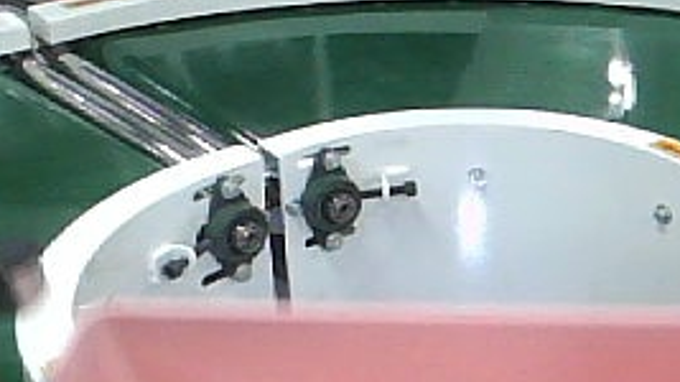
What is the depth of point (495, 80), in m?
1.48
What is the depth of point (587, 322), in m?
1.32
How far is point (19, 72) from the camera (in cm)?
157.0
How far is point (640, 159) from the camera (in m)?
1.21
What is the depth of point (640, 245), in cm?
124.7
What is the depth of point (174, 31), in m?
1.66
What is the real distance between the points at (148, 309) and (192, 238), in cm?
7.6
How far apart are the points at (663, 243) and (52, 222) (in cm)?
57.6
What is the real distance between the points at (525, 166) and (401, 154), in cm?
12.7
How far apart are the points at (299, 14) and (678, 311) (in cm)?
76.8
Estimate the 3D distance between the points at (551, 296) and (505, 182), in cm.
13.6
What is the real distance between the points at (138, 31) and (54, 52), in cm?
11.0
